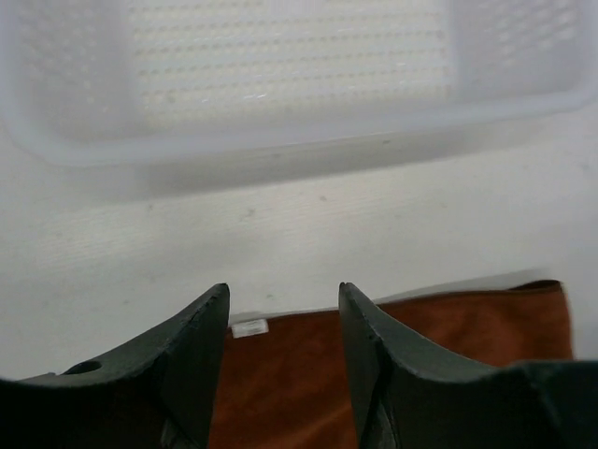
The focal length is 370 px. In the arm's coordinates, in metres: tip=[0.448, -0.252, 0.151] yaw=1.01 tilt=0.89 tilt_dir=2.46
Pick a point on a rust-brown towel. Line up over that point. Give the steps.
Rust-brown towel: at (449, 328)
Where the gripper would land: (265, 265)
Error right in the picture ≈ 0.151 m
Error up in the picture ≈ -0.051 m
Picture right, in the arm's axes = (cos(yaw), sin(yaw)) = (cos(1.01), sin(1.01)) = (0.532, 0.847)
Picture up, in the arm's axes = (-sin(yaw), cos(yaw)) = (-0.847, 0.532)
Move = error right · picture right + error up · picture up = 0.151 · (0.532, 0.847) + (-0.051) · (-0.847, 0.532) = (0.124, 0.101) m
Goal = tip + move = (0.448, -0.252) + (0.124, 0.101) = (0.572, -0.151) m
Distance to move = √(0.124² + 0.101²) = 0.160 m
Lined up before moving (within 0.02 m)? 0.160 ≥ 0.02, so no
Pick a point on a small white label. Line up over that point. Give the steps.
Small white label: at (249, 328)
Where the gripper would land: (265, 265)
Error right in the picture ≈ -0.012 m
Error up in the picture ≈ -0.047 m
Picture right, in the arm's axes = (cos(yaw), sin(yaw)) = (cos(1.01), sin(1.01)) = (0.532, 0.847)
Picture up, in the arm's axes = (-sin(yaw), cos(yaw)) = (-0.847, 0.532)
Move = error right · picture right + error up · picture up = -0.012 · (0.532, 0.847) + (-0.047) · (-0.847, 0.532) = (0.033, -0.035) m
Goal = tip + move = (0.448, -0.252) + (0.033, -0.035) = (0.481, -0.287) m
Distance to move = √(0.033² + (-0.035)²) = 0.048 m
Lined up before moving (within 0.02 m)? 0.048 ≥ 0.02, so no
